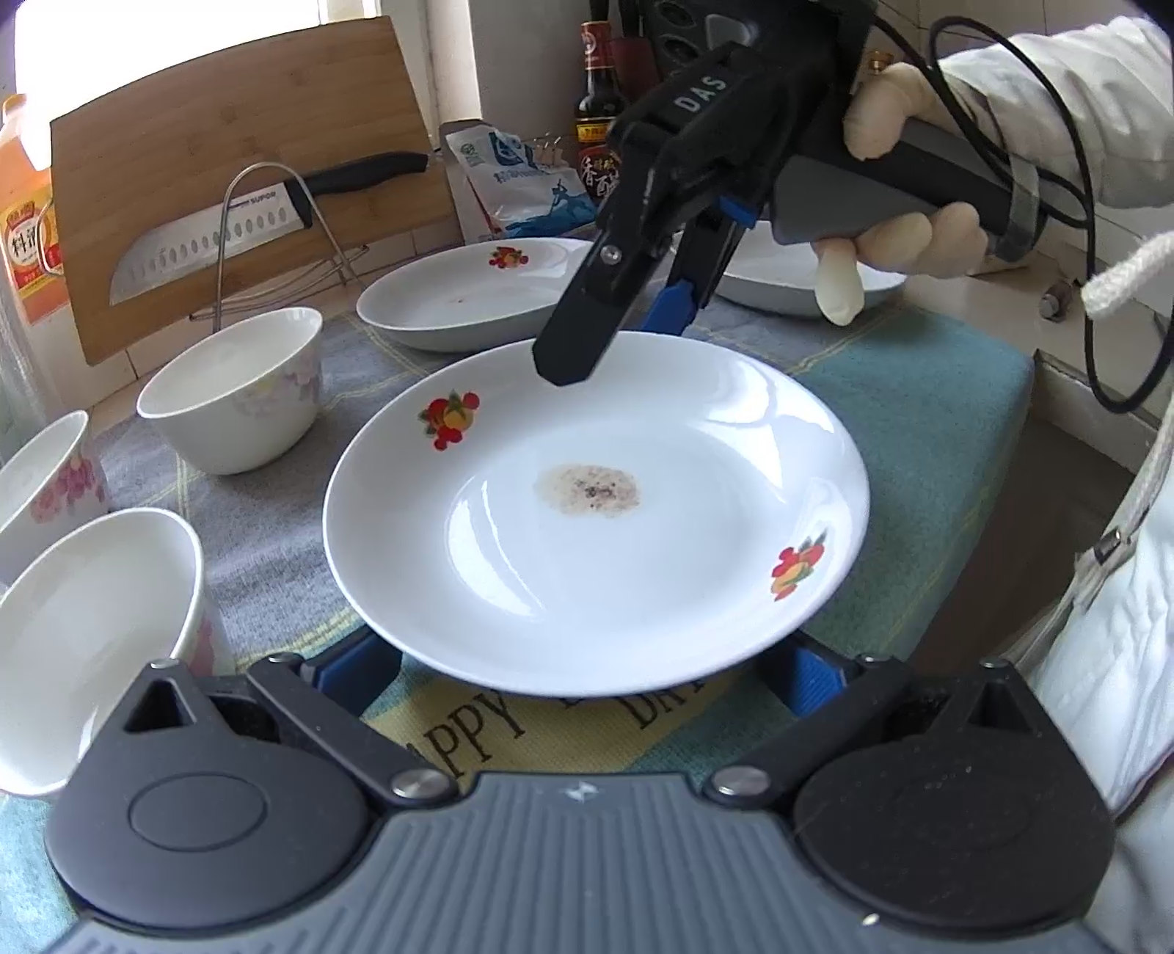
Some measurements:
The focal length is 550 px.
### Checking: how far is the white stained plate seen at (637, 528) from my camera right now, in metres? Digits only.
0.191

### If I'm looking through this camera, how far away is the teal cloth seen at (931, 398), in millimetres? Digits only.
253

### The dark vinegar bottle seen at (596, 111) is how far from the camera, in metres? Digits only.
0.482

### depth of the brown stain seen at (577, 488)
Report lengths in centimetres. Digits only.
21.0

